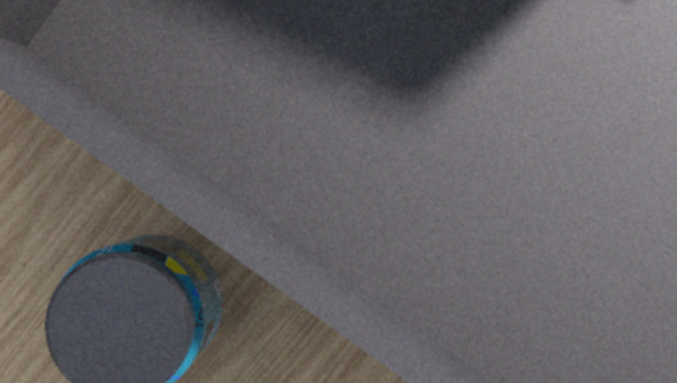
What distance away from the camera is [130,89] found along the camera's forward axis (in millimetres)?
677

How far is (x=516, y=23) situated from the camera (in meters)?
0.671

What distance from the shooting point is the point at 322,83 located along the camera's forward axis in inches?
26.55

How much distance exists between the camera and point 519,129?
2.206 ft

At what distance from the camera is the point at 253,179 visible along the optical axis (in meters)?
0.676

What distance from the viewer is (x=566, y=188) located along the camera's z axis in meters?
0.673

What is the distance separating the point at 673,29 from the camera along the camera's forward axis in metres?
0.669

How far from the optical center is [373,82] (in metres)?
0.674

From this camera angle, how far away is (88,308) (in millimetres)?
582
